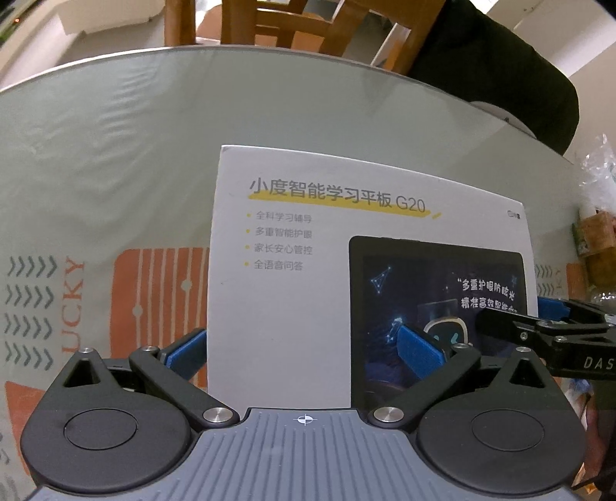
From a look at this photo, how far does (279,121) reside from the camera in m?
0.241

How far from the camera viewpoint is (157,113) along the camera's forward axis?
21.5cm

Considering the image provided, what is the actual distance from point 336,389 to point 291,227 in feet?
0.277

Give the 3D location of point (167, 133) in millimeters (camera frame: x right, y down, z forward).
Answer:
(-121, -115, 214)

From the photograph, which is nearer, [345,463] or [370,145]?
[345,463]

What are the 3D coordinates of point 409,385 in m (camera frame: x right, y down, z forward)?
(0.058, 0.068, 0.143)

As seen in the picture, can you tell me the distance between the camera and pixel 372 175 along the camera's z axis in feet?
0.532

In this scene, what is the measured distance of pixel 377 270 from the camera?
15.1 centimetres

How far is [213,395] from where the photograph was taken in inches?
4.72

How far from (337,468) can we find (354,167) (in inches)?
5.96

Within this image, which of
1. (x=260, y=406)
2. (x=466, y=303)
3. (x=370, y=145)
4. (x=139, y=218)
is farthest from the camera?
(x=370, y=145)

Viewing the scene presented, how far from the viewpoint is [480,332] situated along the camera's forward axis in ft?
0.527

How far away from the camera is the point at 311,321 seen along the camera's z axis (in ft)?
0.452

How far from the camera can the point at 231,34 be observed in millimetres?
347

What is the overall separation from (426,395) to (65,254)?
255 millimetres

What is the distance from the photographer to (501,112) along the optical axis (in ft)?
1.292

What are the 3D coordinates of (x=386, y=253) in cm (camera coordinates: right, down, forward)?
(4.5, -0.5, 15.4)

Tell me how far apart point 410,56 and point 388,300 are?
0.419m

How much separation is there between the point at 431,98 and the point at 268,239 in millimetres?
317

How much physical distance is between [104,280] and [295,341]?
15.6 cm

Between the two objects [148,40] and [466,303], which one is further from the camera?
[148,40]

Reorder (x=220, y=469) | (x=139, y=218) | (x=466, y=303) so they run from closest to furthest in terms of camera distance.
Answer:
(x=220, y=469)
(x=466, y=303)
(x=139, y=218)

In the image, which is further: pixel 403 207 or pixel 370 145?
pixel 370 145
